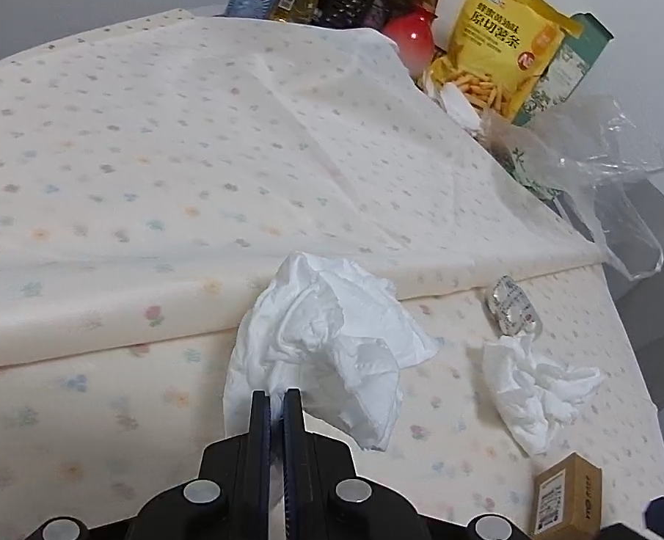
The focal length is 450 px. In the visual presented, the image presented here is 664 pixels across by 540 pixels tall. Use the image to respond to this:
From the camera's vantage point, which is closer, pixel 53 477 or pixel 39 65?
pixel 53 477

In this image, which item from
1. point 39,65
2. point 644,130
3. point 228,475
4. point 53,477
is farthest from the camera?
point 644,130

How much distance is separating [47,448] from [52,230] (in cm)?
10.2

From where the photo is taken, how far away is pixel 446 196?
0.421m

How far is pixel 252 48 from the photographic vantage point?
17.47 inches

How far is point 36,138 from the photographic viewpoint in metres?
0.209

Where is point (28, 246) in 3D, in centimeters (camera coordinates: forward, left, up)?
(16.2, 12.8, 1.2)

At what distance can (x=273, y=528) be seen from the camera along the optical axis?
13.5 cm

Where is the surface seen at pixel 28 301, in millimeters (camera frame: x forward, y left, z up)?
(125, 100, -10)

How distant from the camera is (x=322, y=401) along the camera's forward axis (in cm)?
13.2

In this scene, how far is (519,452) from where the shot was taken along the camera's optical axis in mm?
226

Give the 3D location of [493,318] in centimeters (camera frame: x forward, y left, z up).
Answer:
(30.7, -11.6, -3.3)

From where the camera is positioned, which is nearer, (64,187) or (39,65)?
(64,187)

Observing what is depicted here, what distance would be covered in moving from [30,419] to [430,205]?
340 millimetres

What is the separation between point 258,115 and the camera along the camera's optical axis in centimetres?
35.0

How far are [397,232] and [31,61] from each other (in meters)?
0.306

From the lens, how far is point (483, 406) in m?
0.236

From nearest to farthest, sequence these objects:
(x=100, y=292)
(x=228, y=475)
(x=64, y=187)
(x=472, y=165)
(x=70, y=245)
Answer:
1. (x=228, y=475)
2. (x=100, y=292)
3. (x=70, y=245)
4. (x=64, y=187)
5. (x=472, y=165)

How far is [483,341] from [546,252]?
197mm

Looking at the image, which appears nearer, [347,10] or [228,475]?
[228,475]

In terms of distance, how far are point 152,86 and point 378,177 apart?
197 millimetres

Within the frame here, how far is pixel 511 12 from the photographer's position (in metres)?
0.659

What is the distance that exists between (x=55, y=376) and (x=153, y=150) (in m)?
0.161
